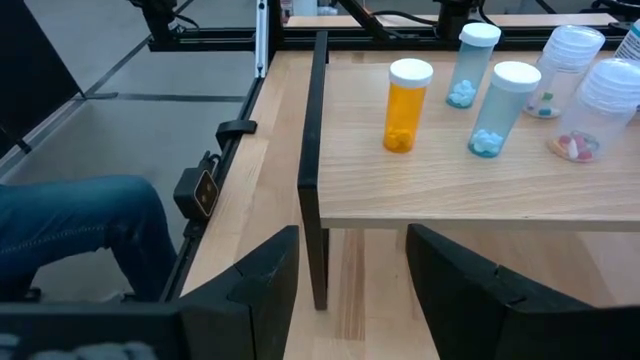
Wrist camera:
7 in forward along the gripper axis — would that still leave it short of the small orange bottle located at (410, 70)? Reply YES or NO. NO.
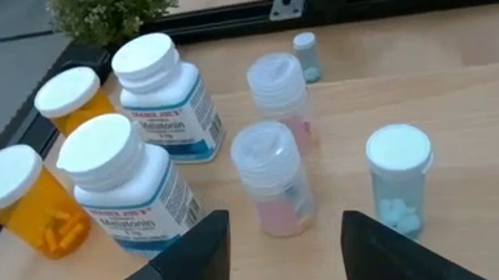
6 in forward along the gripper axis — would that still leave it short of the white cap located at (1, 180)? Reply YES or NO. NO.
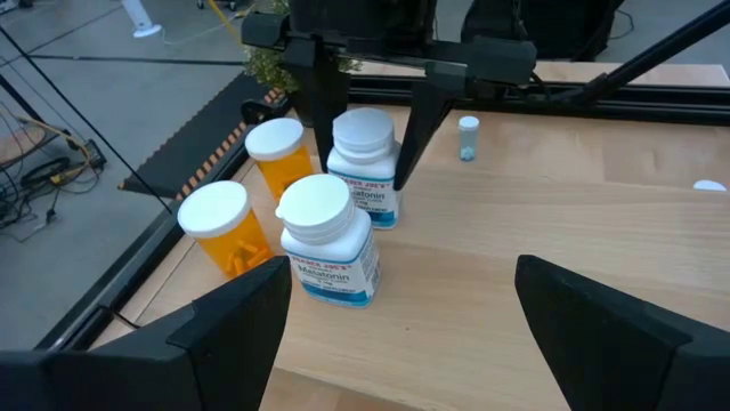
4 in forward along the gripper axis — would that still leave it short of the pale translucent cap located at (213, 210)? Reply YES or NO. YES.
